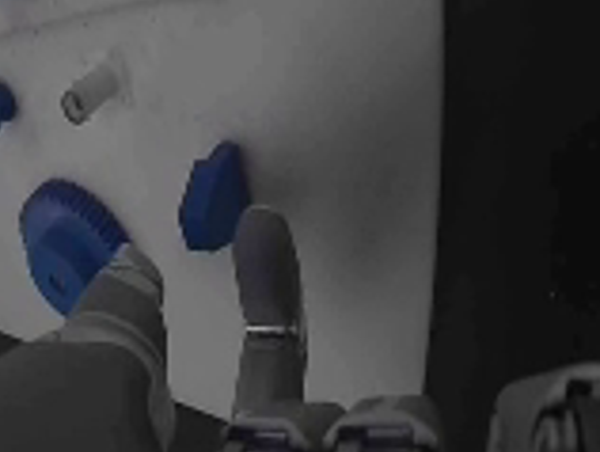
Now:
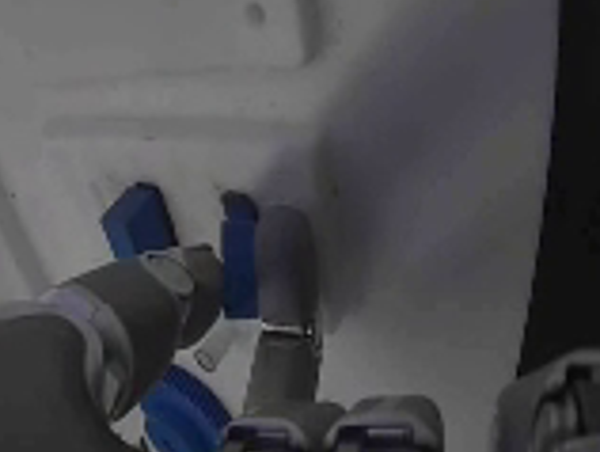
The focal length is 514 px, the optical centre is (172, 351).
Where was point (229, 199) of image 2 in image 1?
out of view
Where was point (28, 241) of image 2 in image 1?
out of view
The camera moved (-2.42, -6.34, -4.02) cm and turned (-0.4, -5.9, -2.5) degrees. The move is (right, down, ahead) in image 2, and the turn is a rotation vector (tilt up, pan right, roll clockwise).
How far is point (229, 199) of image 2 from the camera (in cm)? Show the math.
Match in image 1: out of view, so can't triangulate
Depth ≈ 14.1 cm
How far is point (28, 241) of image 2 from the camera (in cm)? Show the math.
Match in image 1: out of view, so can't triangulate
Depth ≈ 26.8 cm
